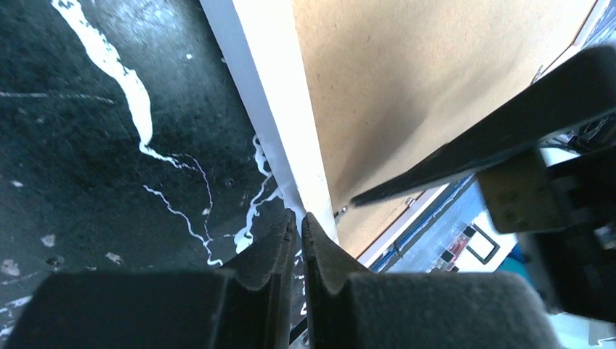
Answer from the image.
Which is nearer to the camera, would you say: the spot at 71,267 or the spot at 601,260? the spot at 71,267
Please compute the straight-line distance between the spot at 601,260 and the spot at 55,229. 22.0 centimetres
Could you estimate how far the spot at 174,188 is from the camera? 11.4 centimetres
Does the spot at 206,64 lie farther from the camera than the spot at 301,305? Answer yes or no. no
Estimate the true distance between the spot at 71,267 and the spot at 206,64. 8.1 centimetres
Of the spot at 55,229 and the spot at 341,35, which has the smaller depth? the spot at 55,229
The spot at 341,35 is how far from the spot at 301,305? 24.4 centimetres
